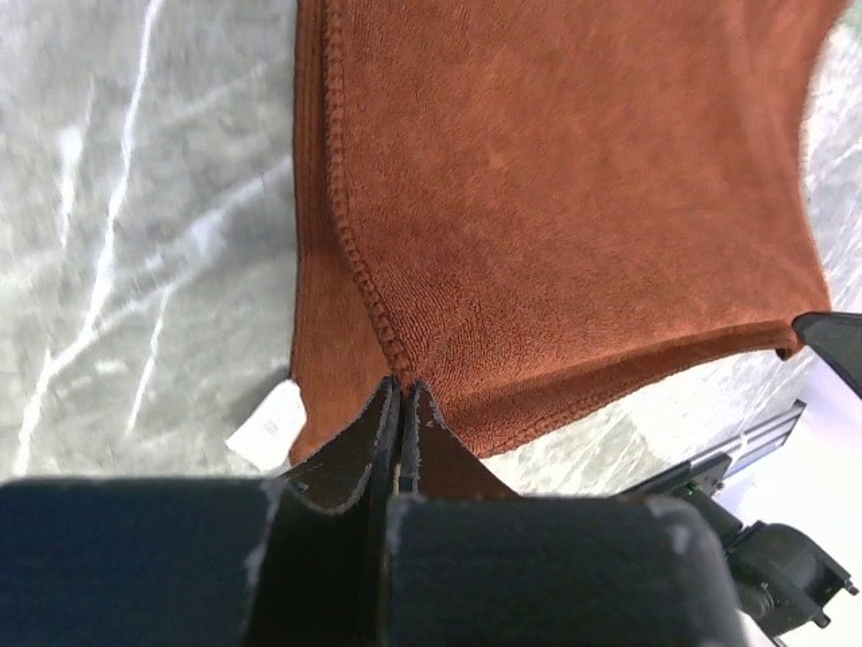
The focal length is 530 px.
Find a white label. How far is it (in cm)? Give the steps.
Location: (267, 426)
Opposite edges: (247, 460), (300, 401)
Span in pixels = √((300 − 247)² + (460 − 401)²) = 79 px
True span ≈ 3.5 cm
Depth = focal length × true span ÷ span in pixels = 530 × 3.5 ÷ 79 = 23.5 cm
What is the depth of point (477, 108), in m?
0.200
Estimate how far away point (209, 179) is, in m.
0.167
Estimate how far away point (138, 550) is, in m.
0.031
